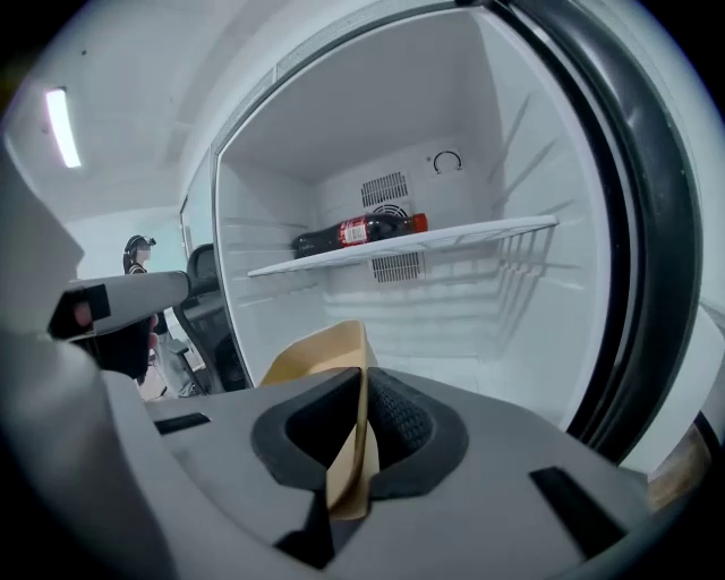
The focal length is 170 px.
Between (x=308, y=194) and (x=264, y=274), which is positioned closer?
(x=264, y=274)

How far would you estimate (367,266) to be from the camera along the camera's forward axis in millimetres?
336

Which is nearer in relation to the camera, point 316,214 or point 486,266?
point 486,266

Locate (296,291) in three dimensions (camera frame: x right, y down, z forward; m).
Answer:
(-0.128, 0.009, 0.324)

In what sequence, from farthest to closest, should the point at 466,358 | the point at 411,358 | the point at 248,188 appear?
the point at 411,358, the point at 466,358, the point at 248,188

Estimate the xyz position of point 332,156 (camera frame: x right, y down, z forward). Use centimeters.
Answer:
(-5.2, -23.1, 25.8)

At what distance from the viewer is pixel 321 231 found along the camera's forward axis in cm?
28.6

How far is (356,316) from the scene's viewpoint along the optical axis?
0.369 metres

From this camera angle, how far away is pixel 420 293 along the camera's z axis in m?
0.299

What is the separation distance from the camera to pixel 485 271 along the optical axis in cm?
24.0

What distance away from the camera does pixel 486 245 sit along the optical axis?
0.233 meters

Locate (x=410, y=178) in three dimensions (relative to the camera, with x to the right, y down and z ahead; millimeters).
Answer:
(86, -191, 265)

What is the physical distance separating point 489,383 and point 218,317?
94.5cm

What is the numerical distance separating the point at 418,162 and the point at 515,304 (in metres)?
0.269

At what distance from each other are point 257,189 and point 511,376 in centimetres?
48.7

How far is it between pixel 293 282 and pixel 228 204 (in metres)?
0.178

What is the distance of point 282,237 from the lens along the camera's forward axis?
29.8cm

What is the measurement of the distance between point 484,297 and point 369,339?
0.239m

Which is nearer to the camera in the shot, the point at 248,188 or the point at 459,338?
the point at 248,188

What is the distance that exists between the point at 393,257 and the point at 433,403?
0.891ft

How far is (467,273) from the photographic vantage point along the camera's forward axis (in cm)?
25.6

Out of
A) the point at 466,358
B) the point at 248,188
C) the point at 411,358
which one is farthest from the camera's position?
the point at 411,358

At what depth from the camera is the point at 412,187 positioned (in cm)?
26.8
